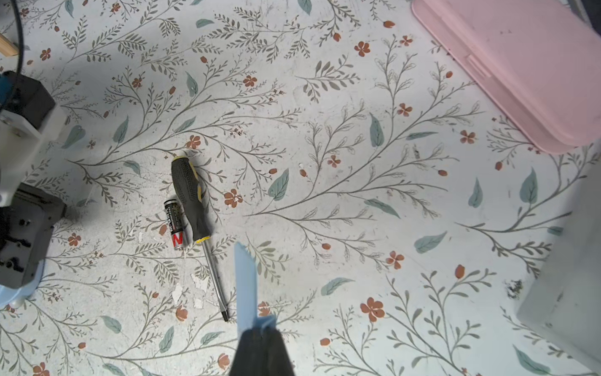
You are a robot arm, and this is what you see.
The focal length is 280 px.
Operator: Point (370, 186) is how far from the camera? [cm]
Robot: Approximately 29.6 centimetres.
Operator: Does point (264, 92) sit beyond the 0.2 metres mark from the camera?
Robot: Yes.
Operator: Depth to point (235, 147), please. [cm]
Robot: Approximately 30.5 centimetres.
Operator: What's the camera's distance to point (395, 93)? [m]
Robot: Approximately 0.315 metres.
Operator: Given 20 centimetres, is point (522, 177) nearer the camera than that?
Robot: No.
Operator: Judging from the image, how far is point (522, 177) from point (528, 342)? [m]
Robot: Approximately 0.134 metres.
